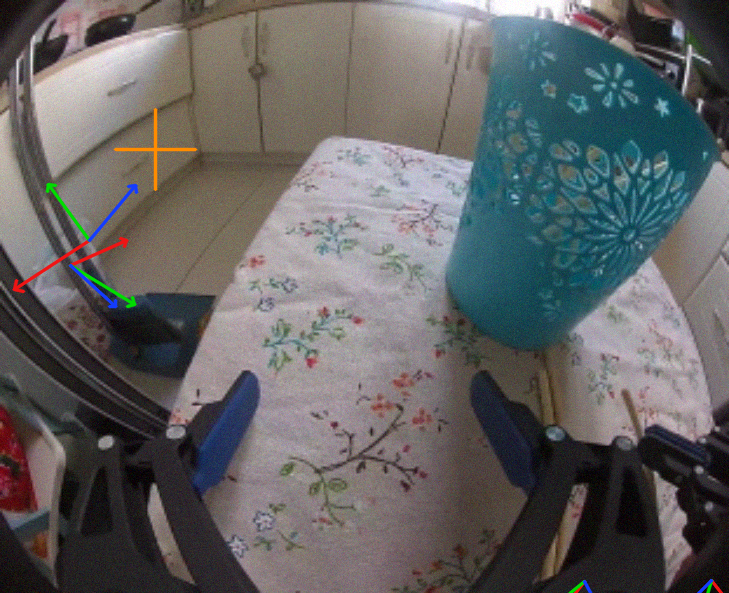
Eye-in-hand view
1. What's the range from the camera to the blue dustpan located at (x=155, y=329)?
~15.6 inches.
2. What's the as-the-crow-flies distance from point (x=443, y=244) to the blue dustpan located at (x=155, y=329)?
~18.9 inches.
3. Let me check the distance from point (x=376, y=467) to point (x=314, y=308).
~3.5 inches.
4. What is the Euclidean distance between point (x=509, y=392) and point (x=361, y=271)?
~4.5 inches.
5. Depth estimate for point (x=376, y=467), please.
~4.1 inches.
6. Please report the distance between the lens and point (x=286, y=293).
~6.1 inches.
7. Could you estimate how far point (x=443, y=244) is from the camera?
~7.9 inches.
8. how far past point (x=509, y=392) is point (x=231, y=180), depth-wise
~36.0 inches.
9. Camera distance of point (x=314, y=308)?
~6.0 inches.
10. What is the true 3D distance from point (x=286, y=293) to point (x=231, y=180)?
~45.2 inches.
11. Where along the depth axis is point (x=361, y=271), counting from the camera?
~6.9 inches.
